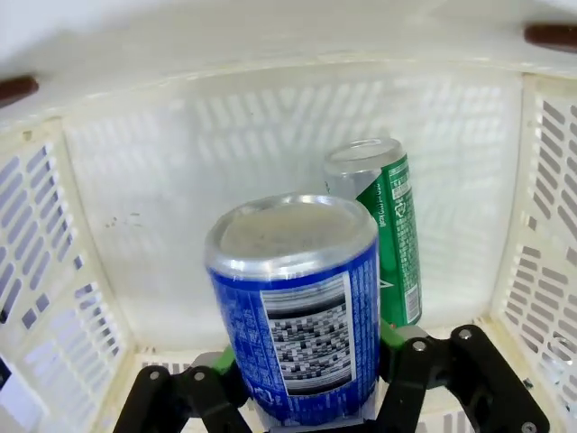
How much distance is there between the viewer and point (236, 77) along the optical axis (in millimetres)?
186

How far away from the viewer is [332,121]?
0.200m

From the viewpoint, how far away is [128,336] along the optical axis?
0.851 feet

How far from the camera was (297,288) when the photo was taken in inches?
3.36

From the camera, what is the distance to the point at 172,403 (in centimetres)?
9.9

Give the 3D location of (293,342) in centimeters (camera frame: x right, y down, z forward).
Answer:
(0.3, 3.4, 8.9)

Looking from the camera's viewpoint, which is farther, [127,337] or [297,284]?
[127,337]

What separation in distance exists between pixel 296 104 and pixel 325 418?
0.564 feet

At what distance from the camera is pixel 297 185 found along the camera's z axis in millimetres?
216

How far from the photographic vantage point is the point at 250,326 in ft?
0.300

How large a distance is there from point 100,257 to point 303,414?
20.9 cm

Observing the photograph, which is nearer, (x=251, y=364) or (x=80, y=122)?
(x=251, y=364)

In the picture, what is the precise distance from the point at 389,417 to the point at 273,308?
1.80 inches

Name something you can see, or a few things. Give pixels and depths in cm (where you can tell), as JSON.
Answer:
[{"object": "green can", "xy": [392, 234]}, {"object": "blue can", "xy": [293, 316], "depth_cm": 8.7}]

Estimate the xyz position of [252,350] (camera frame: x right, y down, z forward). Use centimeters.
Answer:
(-0.9, 3.8, 9.4)

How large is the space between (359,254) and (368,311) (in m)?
0.020

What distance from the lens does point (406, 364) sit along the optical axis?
96 millimetres
